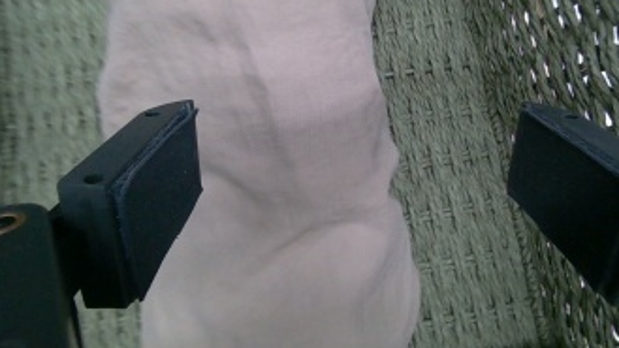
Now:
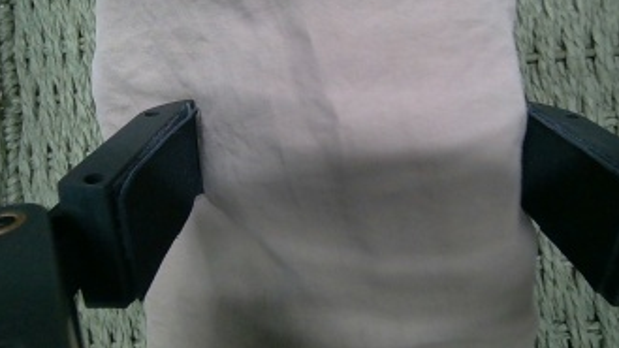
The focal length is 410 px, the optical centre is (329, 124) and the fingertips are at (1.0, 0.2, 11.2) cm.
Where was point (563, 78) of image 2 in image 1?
[432, 84]
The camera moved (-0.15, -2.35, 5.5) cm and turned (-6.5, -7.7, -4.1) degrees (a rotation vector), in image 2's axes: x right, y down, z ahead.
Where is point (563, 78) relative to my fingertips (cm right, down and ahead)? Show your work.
In image 1: (432, 84)
Lens distortion: small
Corrected for the turn = (432, 84) rotated by (6.5, 7.7, 4.1) degrees = (500, 43)
Disparity in x = 500 - 563 = -63 px
Pixels from centre = 500 - 329 = 171 px
Depth = (focal length * move right - pixels from centre * move ahead) / disparity = (410 * (-0.15) - 171 * 5.5) / (-63) = (-61.5 - 940.5) / (-63) = -1002 / (-63) = 15.9 cm
Right of the camera = (x - centre x) * depth / focal length = (563 - 329) * 15.9 / 410 = 9.1 cm
Down from the camera = (y - centre y) * depth / focal length = (78 - 124) * 15.9 / 410 = -1.8 cm
From the fingertips = (right, down, depth) - fingertips = (9.1, -1.8, 15.9) - (1.0, 0.2, 11.2) = (8.1, -2.0, 4.7) cm
If I closed now, would that point be between the fingertips? no
